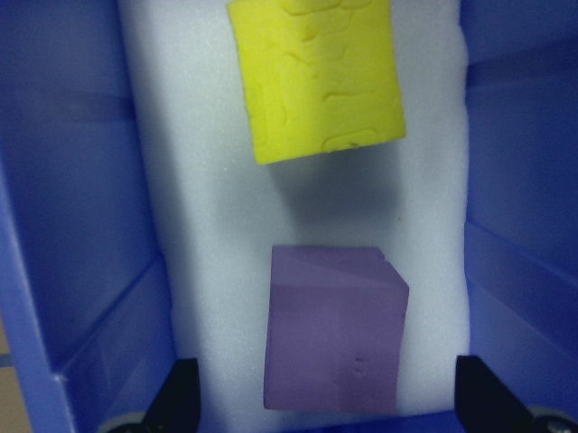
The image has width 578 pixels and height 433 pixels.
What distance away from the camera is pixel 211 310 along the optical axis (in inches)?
9.24

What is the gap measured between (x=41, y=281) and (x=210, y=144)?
4.37 inches

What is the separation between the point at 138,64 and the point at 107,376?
0.476 feet

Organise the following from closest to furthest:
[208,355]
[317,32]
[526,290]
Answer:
[317,32], [526,290], [208,355]

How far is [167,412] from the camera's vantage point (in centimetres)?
11.1

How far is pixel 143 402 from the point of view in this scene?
190 mm

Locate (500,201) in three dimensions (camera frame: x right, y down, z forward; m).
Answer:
(0.098, -0.007, 0.197)

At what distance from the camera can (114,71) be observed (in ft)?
0.636

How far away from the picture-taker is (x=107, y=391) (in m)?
0.158

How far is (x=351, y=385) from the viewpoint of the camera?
7.15 inches

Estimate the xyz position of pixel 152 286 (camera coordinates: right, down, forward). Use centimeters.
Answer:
(-7.0, 3.5, 20.9)

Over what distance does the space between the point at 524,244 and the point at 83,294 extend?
18.0cm

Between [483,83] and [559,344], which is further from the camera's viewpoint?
[483,83]

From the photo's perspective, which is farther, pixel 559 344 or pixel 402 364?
pixel 402 364

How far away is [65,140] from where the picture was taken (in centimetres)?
14.9

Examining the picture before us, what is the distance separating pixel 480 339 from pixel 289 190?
0.135 meters

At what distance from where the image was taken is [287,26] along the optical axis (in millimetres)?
151

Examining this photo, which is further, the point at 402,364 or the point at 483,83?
the point at 402,364

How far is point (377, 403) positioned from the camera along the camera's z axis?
184 mm

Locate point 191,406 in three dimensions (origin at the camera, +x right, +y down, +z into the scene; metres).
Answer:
(-0.032, 0.060, 0.132)

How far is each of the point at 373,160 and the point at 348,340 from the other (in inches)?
3.77

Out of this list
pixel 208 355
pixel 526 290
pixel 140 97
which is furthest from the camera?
pixel 208 355

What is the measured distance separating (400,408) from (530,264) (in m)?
0.128
